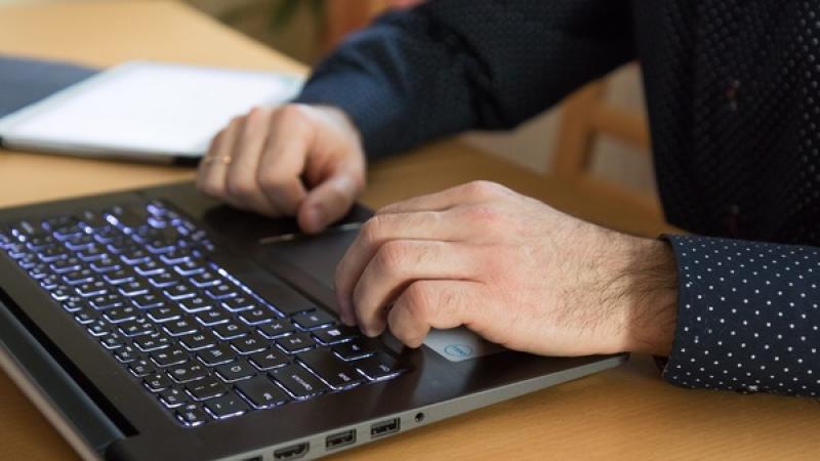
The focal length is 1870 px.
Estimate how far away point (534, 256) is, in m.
1.040
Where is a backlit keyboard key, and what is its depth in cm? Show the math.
Position in the image: (298, 381)
Edges: (272, 371), (324, 390)
Span in pixels = sqrt((324 - 272)^2 + (390 - 371)^2) = 55 px
Actual span: about 2.9 cm
Depth = focal length * actual span / span in pixels = 1870 * 2.9 / 55 = 98.6 cm
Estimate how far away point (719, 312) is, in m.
1.025
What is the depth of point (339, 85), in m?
1.393
